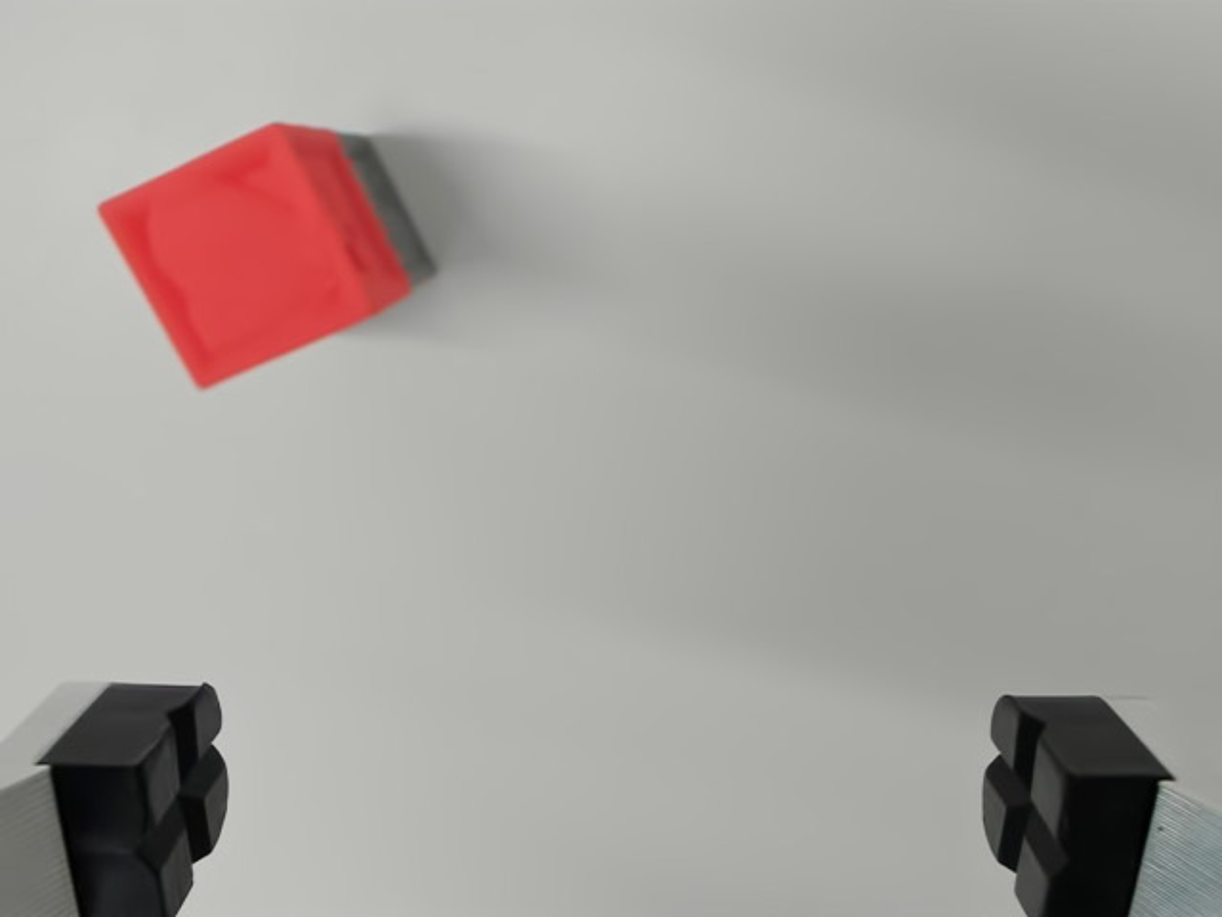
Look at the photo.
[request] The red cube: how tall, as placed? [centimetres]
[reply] 10.5 centimetres
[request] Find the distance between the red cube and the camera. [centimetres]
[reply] 25.7 centimetres
